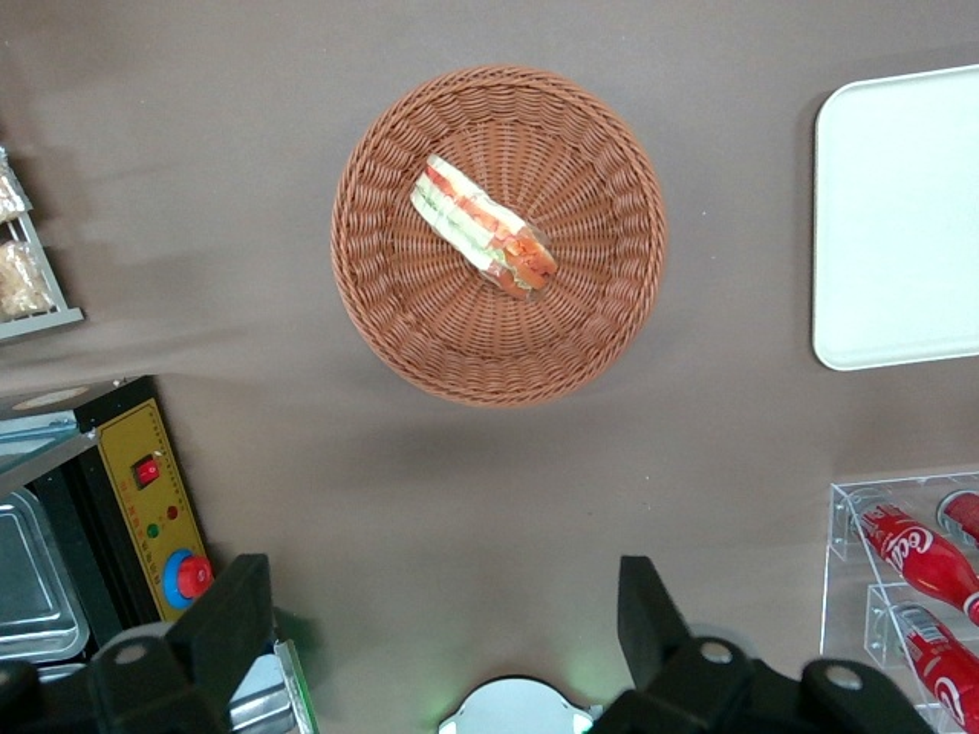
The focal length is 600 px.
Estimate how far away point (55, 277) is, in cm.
58.9
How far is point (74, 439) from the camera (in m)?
0.50
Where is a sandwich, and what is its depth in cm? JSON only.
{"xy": [482, 239], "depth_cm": 44.8}
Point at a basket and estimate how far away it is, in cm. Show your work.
Pixel: (384, 298)
Edges: (498, 66), (498, 405)
Apparent size = 405 - 66 = 339 px
Real size: about 29.0 cm
Depth = focal length * real size / apparent size = 600 * 29.0 / 339 = 51.3 cm
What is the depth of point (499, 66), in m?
0.48
